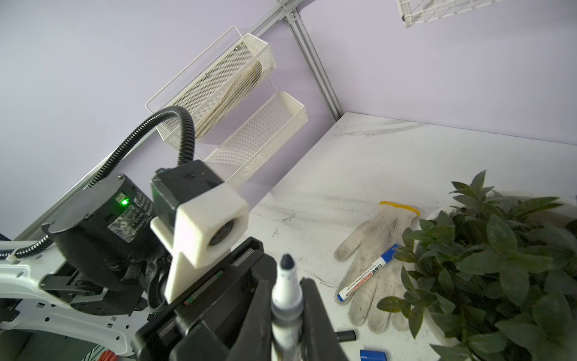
<question>Relative to the gripper's fingertips, what are the x, y and z of the glove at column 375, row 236? Camera axes x right, y down, z forward; units centimetres.</question>
<answer>[18.1, 6.3, 30.7]</answer>
<question>Where would the plant be in the camera's coordinate system (x right, y down, z forward)? Give x, y, z in centimetres.</question>
<answer>[13.7, 5.4, 13.4]</answer>
